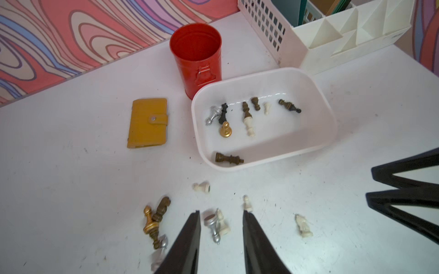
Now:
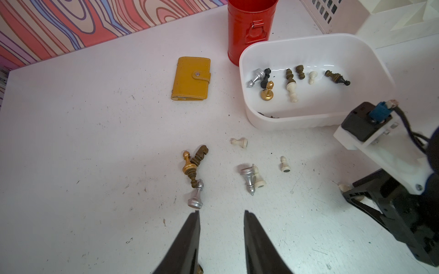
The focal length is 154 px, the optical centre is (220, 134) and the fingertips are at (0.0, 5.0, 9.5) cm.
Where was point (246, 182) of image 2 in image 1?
[211, 230]
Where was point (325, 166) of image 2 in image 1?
[285, 199]
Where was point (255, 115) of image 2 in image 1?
[212, 167]
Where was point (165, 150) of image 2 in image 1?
[125, 207]
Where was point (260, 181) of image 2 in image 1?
[224, 229]
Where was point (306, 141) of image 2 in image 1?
[266, 175]
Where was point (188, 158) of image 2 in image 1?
[150, 214]
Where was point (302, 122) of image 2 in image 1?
[257, 164]
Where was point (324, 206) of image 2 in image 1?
[288, 241]
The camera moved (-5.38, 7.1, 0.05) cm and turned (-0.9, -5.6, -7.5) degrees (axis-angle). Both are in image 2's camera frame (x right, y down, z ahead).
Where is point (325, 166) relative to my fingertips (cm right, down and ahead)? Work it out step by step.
In image 1: (285, 199)
Lens distortion: small
Corrected for the turn = (285, 199) rotated by (0.9, 5.6, 7.5) degrees = (294, 208)
Shift in y = 208 - 166 = 42 px
Pixels from centre = 208 - 134 = 74 px
Depth = (focal length · move down - pixels from centre · move ahead) / shift = (154 · 7.1 - 74 · 0.05) / 42 = (1093.4 - 3.7) / 42 = 1089.7 / 42 = 25.9 cm
Right of the camera ≈ 17.7 cm
Down from the camera ≈ 5.1 cm
Offset = (right, down, depth) - fingertips = (17.7, 5.1, 25.9) - (0.0, 5.0, 9.5) = (17.7, 0.1, 16.4) cm
Between the fingers? no
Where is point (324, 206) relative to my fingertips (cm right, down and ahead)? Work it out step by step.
In image 1: (288, 241)
Lens distortion: small
Corrected for the turn = (288, 241) rotated by (0.9, 5.6, 7.5) degrees = (291, 251)
Shift in y = 251 - 206 = 45 px
Pixels from centre = 251 - 134 = 117 px
Depth = (focal length · move down - pixels from centre · move ahead) / shift = (154 · 7.1 - 117 · 0.05) / 45 = (1093.4 - 5.85) / 45 = 1087.55 / 45 = 24.2 cm
Right of the camera ≈ 16.5 cm
Down from the camera ≈ 10.7 cm
Offset = (right, down, depth) - fingertips = (16.5, 10.7, 24.2) - (0.0, 5.0, 9.5) = (16.5, 5.7, 14.7) cm
Between the fingers? no
